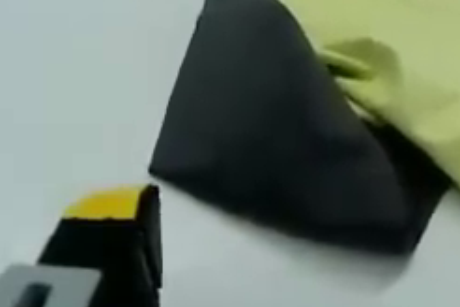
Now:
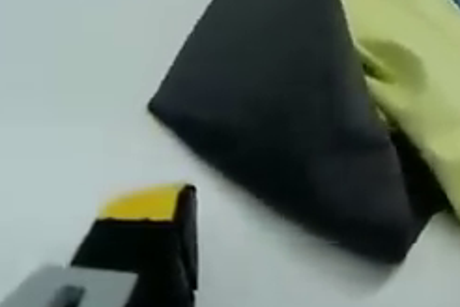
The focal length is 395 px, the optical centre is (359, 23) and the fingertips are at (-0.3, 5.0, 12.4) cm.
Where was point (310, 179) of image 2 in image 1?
[302, 196]
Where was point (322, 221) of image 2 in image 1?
[322, 230]
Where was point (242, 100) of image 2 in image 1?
[227, 138]
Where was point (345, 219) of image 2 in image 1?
[343, 224]
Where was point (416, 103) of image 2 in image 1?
[398, 94]
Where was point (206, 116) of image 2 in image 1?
[199, 163]
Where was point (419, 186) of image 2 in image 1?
[415, 175]
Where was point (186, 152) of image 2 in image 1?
[186, 199]
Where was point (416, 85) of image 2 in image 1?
[395, 75]
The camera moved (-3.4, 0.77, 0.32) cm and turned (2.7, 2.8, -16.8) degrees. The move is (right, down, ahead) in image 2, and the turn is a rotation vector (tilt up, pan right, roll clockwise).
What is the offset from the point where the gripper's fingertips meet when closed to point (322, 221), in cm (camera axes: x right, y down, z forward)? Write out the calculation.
Same point in image 1: (322, 230)
Lens distortion: too large to triangulate
Depth by eye ≈ 14.9 cm
Right of the camera ≈ -1.5 cm
Down from the camera ≈ 8.3 cm
Offset = (right, down, depth) - fingertips = (-1.5, 8.3, 14.9) - (-0.3, 5.0, 12.4) = (-1.2, 3.3, 2.5) cm
Between the fingers? no
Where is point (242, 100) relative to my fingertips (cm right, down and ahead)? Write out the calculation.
Same point in image 1: (227, 138)
Lens distortion: too large to triangulate
Depth by eye ≈ 16.2 cm
Right of the camera ≈ -5.0 cm
Down from the camera ≈ 3.3 cm
Offset = (right, down, depth) - fingertips = (-5.0, 3.3, 16.2) - (-0.3, 5.0, 12.4) = (-4.7, -1.7, 3.8) cm
Between the fingers? no
